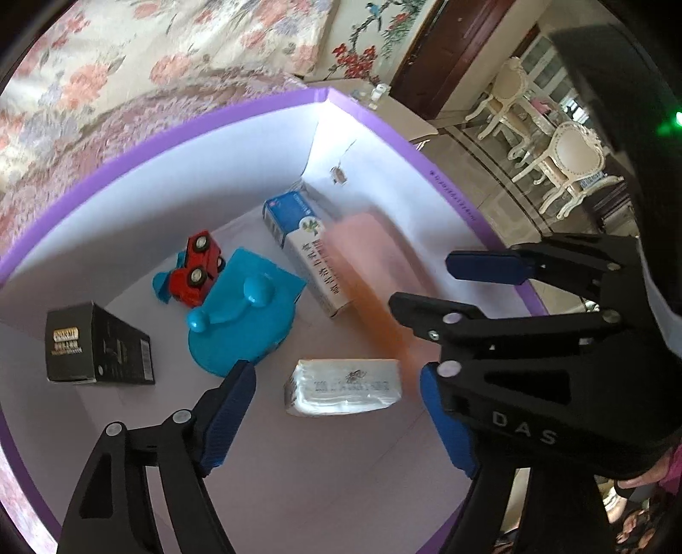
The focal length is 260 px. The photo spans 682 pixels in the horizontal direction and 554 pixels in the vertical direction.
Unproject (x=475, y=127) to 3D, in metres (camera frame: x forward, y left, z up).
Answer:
(2.268, -1.604, 1.940)

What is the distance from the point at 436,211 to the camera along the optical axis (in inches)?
6.23

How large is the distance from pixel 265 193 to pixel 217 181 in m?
0.060

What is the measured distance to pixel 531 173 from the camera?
224.9 cm

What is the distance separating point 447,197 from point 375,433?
0.177 meters

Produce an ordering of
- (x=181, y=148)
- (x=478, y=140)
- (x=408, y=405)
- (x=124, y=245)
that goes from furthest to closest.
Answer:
(x=478, y=140) → (x=408, y=405) → (x=124, y=245) → (x=181, y=148)

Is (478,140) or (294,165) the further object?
(478,140)

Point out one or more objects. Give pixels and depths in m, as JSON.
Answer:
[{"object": "tissue pack", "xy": [344, 387], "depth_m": 0.119}]

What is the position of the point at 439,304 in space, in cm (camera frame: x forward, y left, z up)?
(10.5, -4.3, -0.4)

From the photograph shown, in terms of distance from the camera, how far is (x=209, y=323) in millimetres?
124

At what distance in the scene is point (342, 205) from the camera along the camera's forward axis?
226mm

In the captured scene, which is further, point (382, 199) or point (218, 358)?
point (382, 199)

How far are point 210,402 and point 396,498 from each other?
7.30 inches

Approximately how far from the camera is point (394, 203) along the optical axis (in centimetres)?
18.3

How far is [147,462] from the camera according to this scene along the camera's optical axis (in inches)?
2.19

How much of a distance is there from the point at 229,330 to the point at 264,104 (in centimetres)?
13.9

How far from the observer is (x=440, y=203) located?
0.152 meters

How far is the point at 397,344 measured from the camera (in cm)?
17.5
